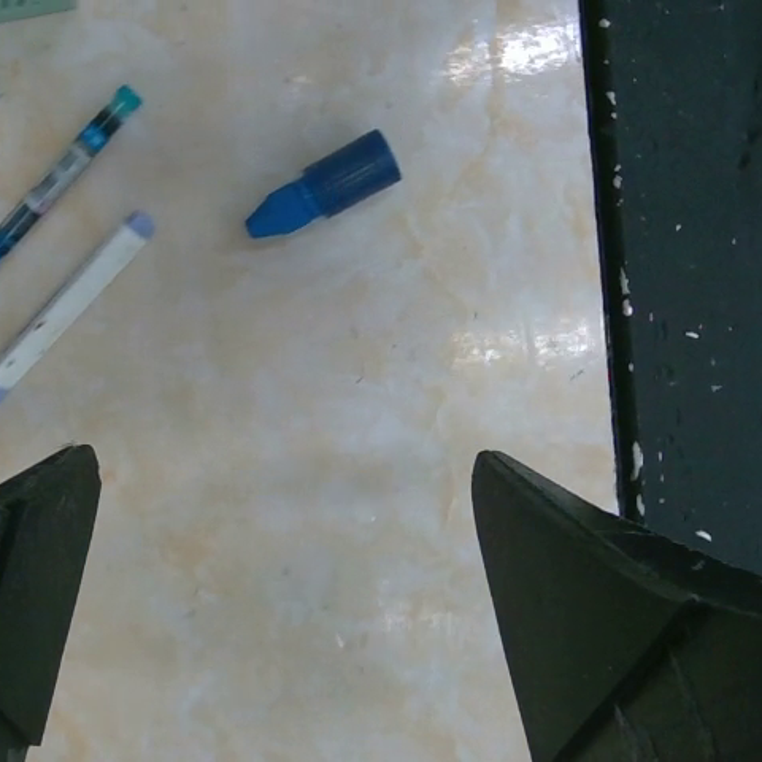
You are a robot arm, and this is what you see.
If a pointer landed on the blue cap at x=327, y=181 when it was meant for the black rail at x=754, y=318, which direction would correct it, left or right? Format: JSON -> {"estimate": "right"}
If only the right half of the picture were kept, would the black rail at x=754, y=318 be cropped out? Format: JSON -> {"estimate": "no"}
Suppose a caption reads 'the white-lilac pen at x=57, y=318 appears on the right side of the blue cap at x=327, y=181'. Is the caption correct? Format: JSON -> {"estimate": "no"}
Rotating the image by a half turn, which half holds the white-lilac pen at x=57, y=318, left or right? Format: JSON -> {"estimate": "right"}
